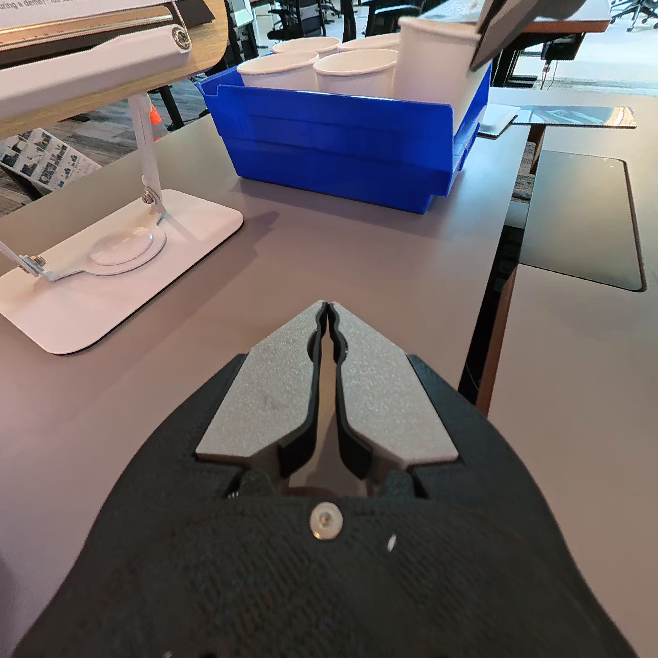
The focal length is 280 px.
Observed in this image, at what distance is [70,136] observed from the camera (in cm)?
276.8

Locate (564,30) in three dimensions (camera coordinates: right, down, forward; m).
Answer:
(0.906, -1.146, 1.060)

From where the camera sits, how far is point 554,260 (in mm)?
253

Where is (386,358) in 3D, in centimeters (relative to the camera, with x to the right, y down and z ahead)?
(1.9, 1.0, 9.4)

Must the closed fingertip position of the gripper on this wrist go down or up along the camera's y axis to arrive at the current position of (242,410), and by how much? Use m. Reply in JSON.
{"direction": "down", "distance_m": 0.037}

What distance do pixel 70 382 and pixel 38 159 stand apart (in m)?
2.231

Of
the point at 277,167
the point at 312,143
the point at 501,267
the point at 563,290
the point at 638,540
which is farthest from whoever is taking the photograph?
the point at 277,167

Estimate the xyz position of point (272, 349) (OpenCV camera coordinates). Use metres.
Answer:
(-0.020, 0.007, 0.097)

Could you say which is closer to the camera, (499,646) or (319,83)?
(499,646)

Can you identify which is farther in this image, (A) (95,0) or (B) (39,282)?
(B) (39,282)

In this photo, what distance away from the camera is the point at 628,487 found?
149 mm

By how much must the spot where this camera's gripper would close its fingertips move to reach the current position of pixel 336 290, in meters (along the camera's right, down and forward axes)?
(0.007, -0.020, 0.096)

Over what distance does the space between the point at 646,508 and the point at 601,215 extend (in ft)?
0.931

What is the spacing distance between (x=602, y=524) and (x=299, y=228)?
1.052 ft

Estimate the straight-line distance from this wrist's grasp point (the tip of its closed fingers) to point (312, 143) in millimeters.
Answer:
238

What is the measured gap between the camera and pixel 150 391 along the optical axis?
0.659ft

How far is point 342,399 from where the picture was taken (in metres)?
0.079

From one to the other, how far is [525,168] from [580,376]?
1.147 feet

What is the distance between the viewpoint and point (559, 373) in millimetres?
189

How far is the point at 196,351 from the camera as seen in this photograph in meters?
0.219

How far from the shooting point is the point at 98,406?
0.196 m

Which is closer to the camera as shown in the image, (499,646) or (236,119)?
(499,646)

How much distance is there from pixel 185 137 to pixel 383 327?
1.736 ft

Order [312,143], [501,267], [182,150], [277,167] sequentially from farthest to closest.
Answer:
[182,150] → [277,167] → [312,143] → [501,267]

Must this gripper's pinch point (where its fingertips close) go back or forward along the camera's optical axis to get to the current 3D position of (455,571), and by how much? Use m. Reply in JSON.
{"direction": "back", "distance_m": 0.109}

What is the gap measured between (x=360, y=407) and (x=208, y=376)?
0.162 m

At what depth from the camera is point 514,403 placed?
0.179m
